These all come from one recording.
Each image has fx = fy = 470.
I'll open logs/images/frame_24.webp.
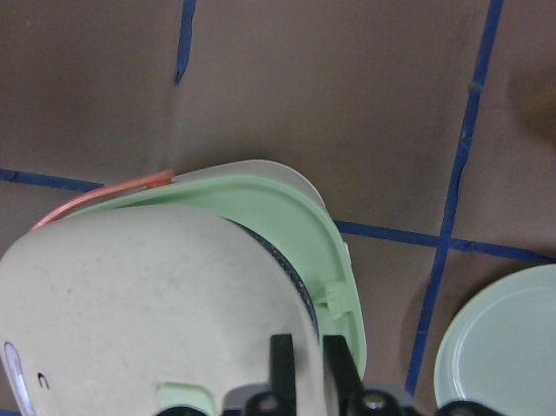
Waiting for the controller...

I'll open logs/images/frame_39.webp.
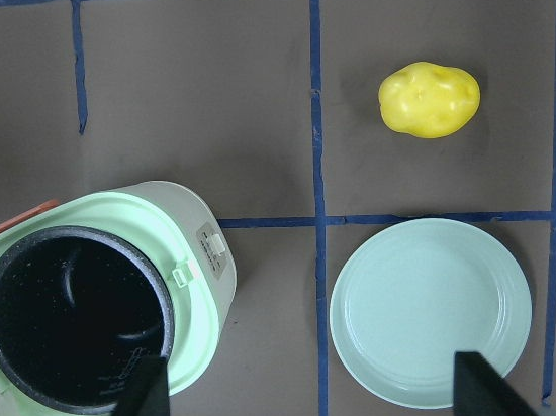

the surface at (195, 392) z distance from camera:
21.0 in
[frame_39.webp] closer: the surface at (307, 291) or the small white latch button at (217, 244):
The small white latch button at (217, 244)
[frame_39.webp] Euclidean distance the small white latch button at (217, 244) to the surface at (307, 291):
5.4 in
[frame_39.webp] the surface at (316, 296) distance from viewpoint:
20.0 in
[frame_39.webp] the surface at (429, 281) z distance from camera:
19.4 in
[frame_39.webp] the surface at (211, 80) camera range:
18.9 in
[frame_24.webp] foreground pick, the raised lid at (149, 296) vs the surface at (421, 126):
The raised lid at (149, 296)
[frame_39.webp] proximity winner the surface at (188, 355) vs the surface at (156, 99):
The surface at (188, 355)
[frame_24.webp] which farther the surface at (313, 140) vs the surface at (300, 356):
The surface at (313, 140)
